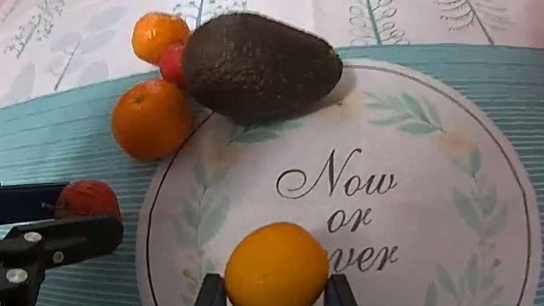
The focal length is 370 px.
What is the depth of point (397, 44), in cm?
22.1
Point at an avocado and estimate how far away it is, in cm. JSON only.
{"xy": [250, 69], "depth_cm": 16.9}
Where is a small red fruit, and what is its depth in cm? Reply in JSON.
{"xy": [81, 198], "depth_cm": 16.2}
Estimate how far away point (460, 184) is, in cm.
16.8
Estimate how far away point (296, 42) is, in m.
0.17
